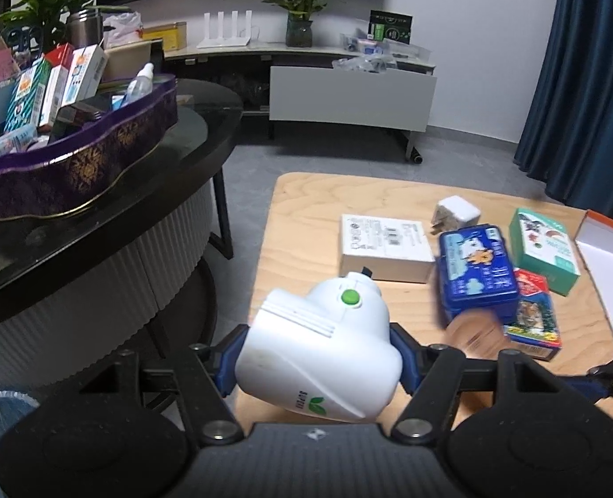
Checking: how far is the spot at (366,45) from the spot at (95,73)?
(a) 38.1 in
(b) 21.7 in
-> (a) 38.1 in
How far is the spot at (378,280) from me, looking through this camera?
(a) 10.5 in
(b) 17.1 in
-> (a) 10.5 in
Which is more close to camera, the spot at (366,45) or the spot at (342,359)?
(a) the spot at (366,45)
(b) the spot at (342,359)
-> (b) the spot at (342,359)
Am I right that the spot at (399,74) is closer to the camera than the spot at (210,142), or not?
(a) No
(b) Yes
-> (a) No
